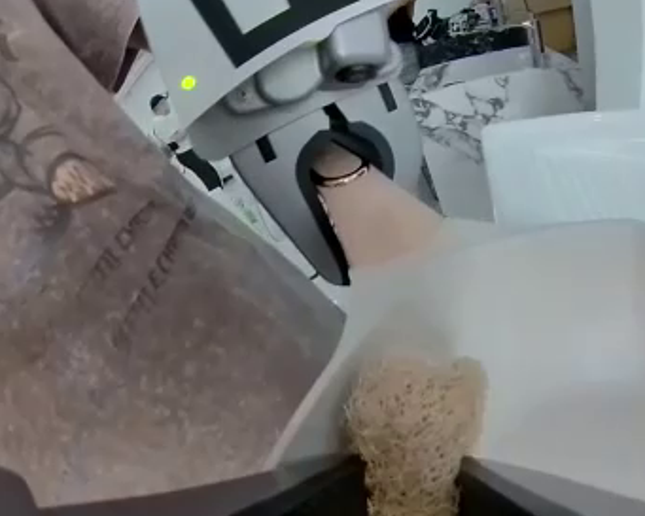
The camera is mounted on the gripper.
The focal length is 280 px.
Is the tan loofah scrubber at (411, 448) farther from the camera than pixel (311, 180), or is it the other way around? Pixel (311, 180).
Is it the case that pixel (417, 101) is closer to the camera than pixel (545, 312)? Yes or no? No.
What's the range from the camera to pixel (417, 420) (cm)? 8.0cm.
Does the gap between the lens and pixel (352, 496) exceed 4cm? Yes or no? Yes.
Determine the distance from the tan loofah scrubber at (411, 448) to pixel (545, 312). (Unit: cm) 10.9cm.
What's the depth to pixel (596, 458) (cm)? 8.7cm.
